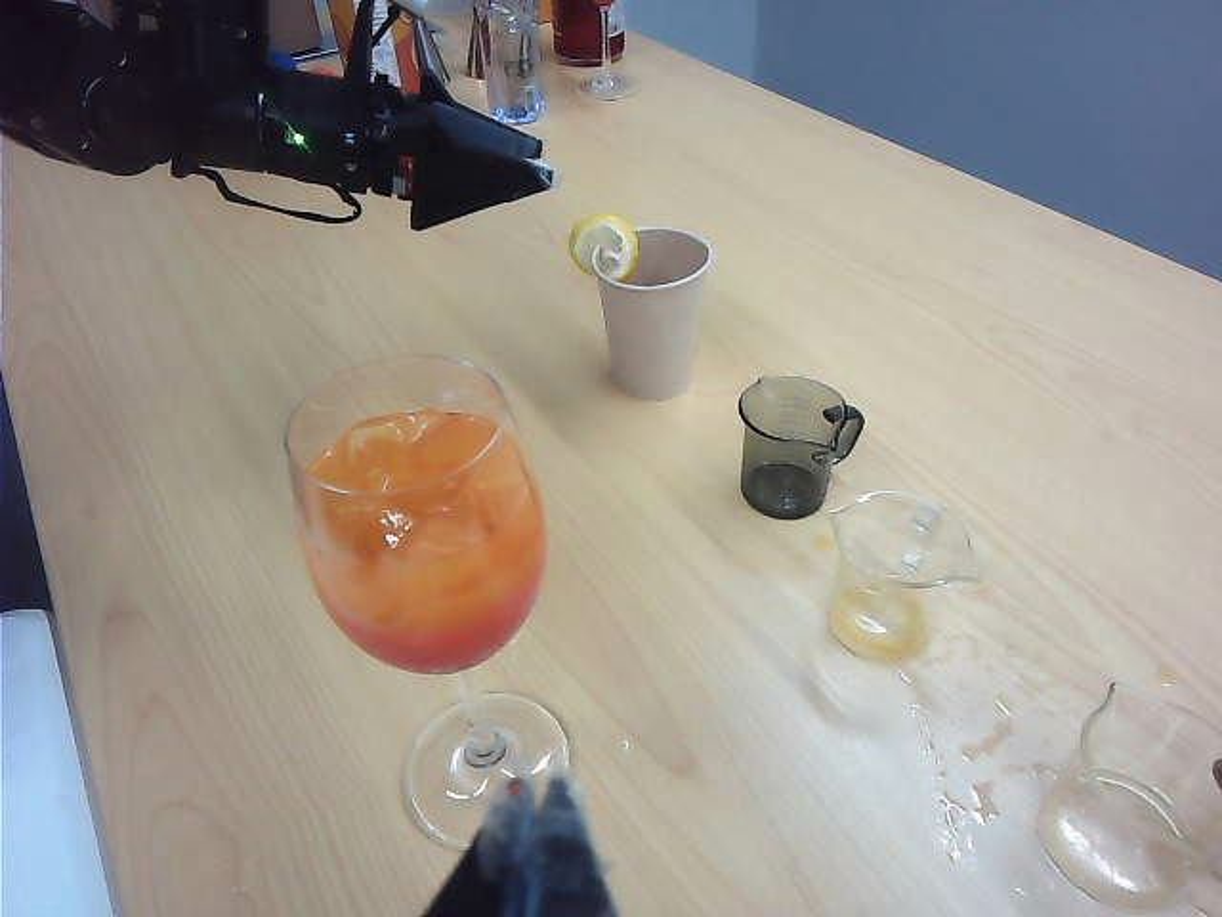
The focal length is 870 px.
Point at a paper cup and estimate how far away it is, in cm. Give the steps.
Location: (652, 310)
Endpoints: (630, 394), (660, 228)
Span in the image = sqrt((660 - 630)^2 + (394 - 228)^2) = 169 px
True span: about 10.9 cm
Distance = focal length * true span / span in the image = 870 * 10.9 / 169 = 56.1 cm
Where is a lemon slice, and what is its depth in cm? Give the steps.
Location: (600, 239)
Endpoints: (570, 235), (636, 253)
Span in the image = sqrt((636 - 570)^2 + (253 - 235)^2) = 68 px
True span: about 4.3 cm
Distance = focal length * true span / span in the image = 870 * 4.3 / 68 = 55.0 cm
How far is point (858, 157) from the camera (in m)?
0.853
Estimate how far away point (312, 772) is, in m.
0.387
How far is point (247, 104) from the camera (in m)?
0.434
